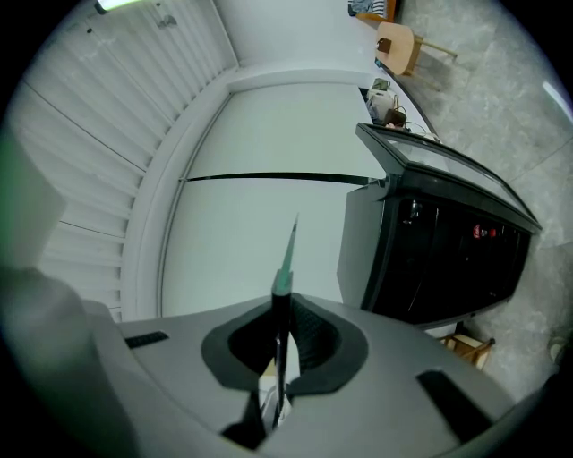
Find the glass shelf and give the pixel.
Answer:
[286, 256]

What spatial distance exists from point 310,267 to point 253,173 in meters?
0.905

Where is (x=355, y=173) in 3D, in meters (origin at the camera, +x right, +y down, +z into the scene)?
(0.536, -0.449, 0.968)

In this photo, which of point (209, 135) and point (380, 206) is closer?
point (380, 206)

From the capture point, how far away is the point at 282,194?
103.8 cm

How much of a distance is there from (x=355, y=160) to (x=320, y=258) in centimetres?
85.0

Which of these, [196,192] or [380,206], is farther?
[196,192]

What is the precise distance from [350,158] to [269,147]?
2.423ft

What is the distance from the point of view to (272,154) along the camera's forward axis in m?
1.135

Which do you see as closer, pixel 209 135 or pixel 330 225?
pixel 330 225

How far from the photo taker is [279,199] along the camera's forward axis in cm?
103.1

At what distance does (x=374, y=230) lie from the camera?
269mm

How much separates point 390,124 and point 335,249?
125.2 cm

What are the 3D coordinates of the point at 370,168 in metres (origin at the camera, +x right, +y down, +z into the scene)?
(0.670, -0.499, 0.959)

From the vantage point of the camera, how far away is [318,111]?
3.962 feet

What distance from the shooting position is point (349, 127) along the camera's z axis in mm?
1090

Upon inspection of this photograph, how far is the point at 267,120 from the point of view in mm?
1285

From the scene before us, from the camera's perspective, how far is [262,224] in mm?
1006
